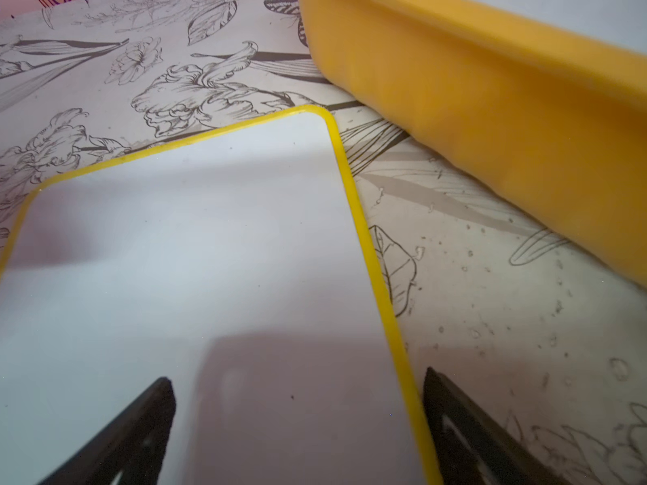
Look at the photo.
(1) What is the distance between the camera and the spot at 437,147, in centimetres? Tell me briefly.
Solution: Roughly 13.1 cm from the viewpoint.
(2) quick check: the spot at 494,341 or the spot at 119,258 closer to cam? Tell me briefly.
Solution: I'd say the spot at 494,341.
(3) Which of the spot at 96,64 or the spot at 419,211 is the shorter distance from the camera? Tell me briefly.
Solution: the spot at 419,211
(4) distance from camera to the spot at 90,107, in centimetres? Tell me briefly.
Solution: About 21.1 cm from the camera.
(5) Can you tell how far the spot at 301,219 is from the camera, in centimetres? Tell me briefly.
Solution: It's 14.1 cm away.
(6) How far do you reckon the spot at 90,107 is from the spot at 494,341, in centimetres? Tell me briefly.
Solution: approx 31.3 cm
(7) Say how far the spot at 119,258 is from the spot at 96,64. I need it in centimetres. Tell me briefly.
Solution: roughly 22.2 cm
